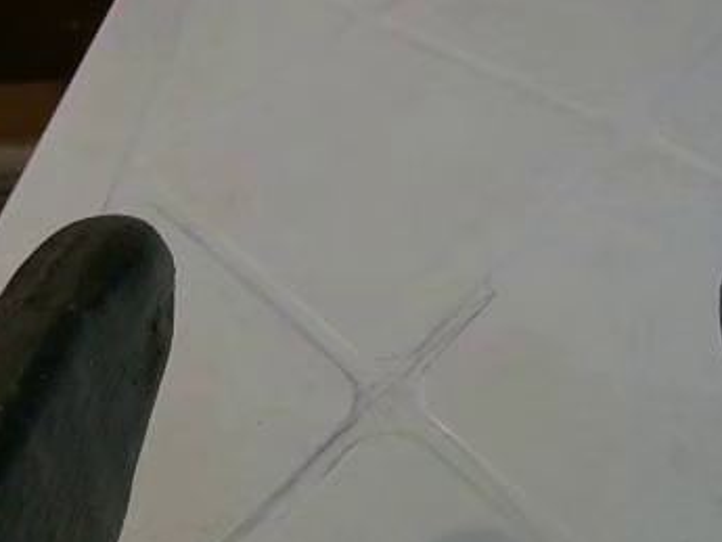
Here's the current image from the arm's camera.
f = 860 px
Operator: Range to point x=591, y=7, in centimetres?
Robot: About 28.0 cm.
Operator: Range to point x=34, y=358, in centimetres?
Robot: About 7.0 cm.
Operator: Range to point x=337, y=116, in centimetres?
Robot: About 23.8 cm.
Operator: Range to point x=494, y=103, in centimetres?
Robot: About 23.8 cm.
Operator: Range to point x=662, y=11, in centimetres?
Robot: About 27.4 cm.
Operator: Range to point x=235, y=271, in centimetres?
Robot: About 19.2 cm.
